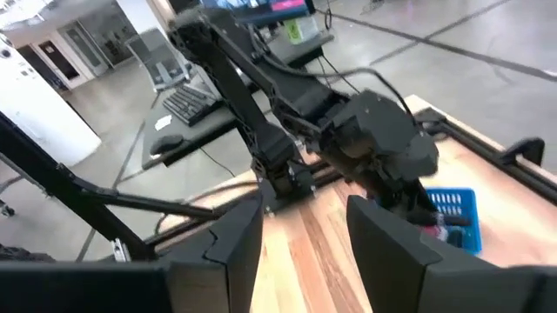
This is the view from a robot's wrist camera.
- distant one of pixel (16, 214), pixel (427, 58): pixel (16, 214)
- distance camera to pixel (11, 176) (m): 4.04
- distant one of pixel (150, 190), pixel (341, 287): pixel (150, 190)
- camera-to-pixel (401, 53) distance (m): 2.87
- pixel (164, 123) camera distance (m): 1.10
